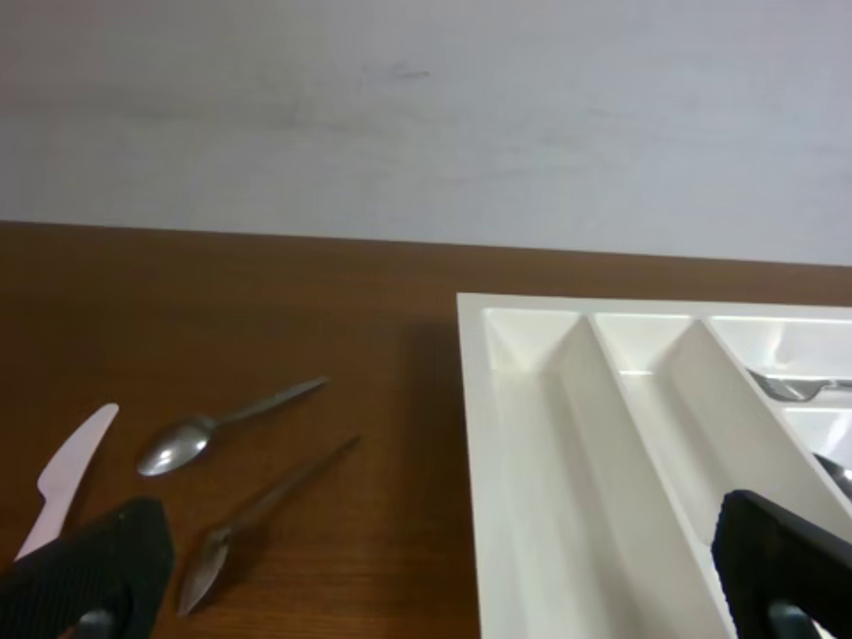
Is the tray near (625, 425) within a radius of 0.1 m around the gripper fingertips? (yes/no) no
My fingers vs the metal spoon near (183, 441): how far apart, left to right in meters? A rough figure will do. Use signs: + is right. -0.15
How far ahead along the tool axis is the knife near (61, 478) from the TCP in meters? A rough figure will do. 0.17
Tell me the along-axis distance from the gripper's tips to the metal spoon near (183, 441). I need it in meters. A rough figure will do. 0.19
